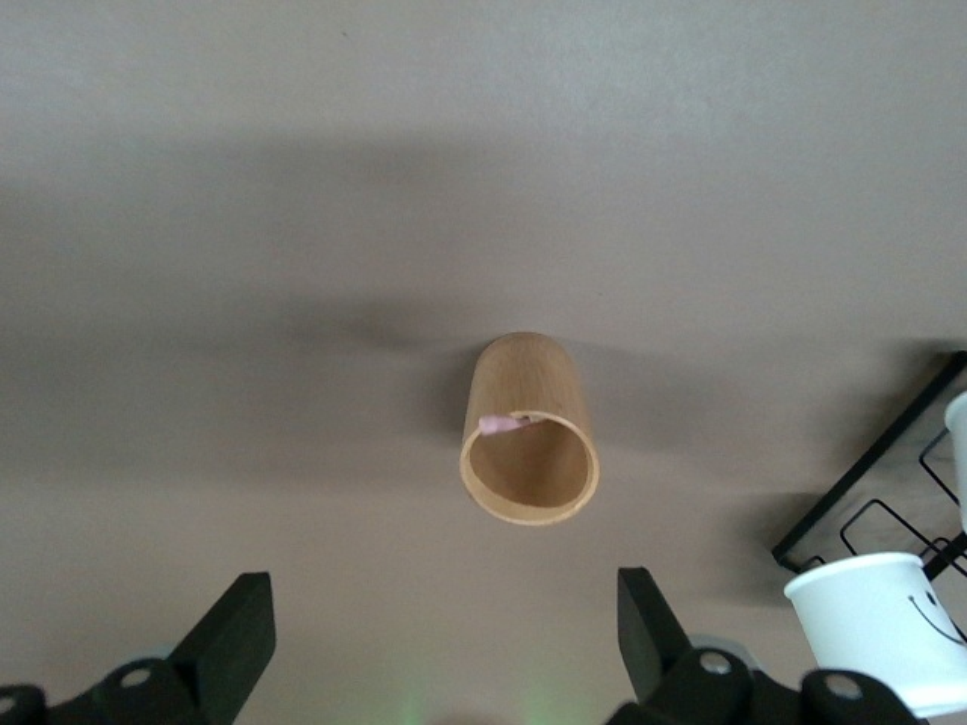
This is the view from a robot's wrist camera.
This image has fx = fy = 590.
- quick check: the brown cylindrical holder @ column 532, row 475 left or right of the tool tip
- Right for the brown cylindrical holder @ column 532, row 475.
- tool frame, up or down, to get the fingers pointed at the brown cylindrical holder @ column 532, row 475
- Move the gripper down.
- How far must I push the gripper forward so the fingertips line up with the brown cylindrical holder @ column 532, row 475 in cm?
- Roughly 22.7 cm ahead of the tips.
